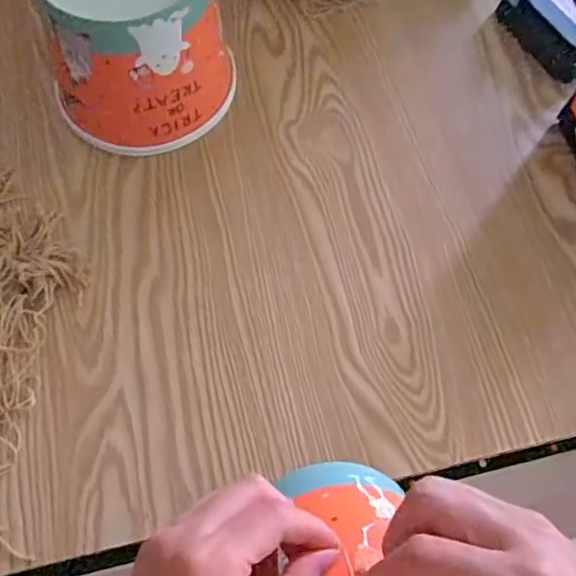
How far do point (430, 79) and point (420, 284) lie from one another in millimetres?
215

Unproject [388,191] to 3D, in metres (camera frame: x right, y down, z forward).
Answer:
(0.088, -0.085, 0.517)

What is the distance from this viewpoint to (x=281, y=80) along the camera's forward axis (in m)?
0.552

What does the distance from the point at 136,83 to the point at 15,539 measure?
1.103 ft

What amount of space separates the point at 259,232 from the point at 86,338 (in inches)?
6.41

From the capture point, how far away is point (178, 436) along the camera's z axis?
1.426 feet

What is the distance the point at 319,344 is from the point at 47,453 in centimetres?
21.5

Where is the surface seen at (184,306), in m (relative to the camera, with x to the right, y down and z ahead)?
(-0.083, 0.014, 0.467)

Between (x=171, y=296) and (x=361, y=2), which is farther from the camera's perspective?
(x=361, y=2)

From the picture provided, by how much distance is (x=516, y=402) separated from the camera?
45.7 cm

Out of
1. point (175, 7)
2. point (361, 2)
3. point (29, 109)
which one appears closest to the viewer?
point (175, 7)

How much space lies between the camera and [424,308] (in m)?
0.480

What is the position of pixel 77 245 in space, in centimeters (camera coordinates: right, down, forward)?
(-17.4, -3.5, 47.8)

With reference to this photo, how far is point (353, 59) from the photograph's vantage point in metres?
0.564

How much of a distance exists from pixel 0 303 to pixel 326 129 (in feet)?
1.030

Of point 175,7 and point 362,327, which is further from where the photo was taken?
point 362,327

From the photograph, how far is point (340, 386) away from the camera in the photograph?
1.488 ft

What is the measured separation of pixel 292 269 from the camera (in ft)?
1.589

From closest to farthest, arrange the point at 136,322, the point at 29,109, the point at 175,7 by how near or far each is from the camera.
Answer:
the point at 175,7 → the point at 136,322 → the point at 29,109

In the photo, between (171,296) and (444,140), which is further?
(444,140)

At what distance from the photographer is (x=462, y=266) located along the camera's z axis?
1.630ft

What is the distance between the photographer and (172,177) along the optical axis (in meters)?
0.508

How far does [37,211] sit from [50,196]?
0.018 metres
